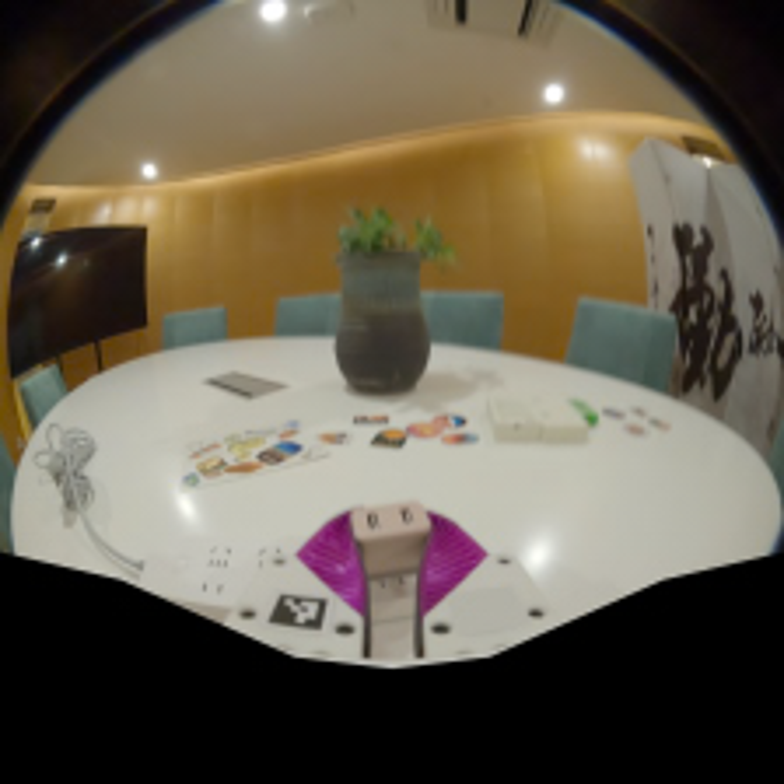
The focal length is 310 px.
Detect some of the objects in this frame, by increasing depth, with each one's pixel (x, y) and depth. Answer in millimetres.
colorful sticker: [393, 439], 439 mm
colorful sticker: [432, 428], 468 mm
green plant: [376, 232], 514 mm
dark ceramic vase: [383, 341], 564 mm
gray flat notebook: [236, 383], 739 mm
teal chair: [610, 337], 960 mm
teal chair: [453, 316], 1471 mm
teal chair: [190, 327], 1659 mm
teal chair: [320, 313], 1723 mm

